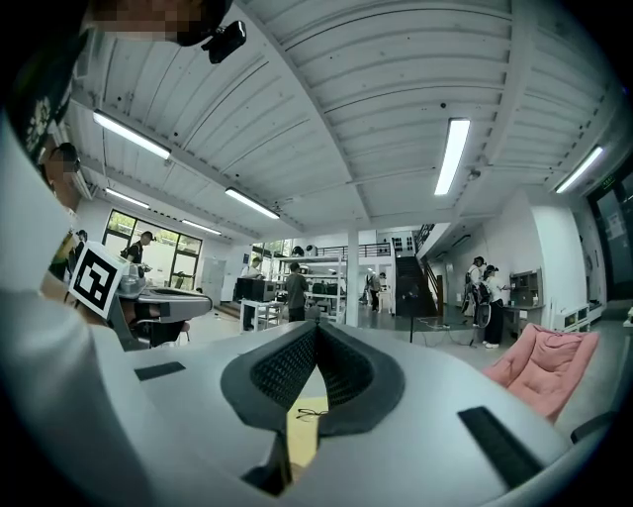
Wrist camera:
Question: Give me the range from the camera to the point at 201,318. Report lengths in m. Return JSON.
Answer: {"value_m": 3.36}

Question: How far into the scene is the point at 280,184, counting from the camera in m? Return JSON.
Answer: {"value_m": 2.58}

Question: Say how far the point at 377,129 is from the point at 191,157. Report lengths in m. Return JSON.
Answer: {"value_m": 2.67}

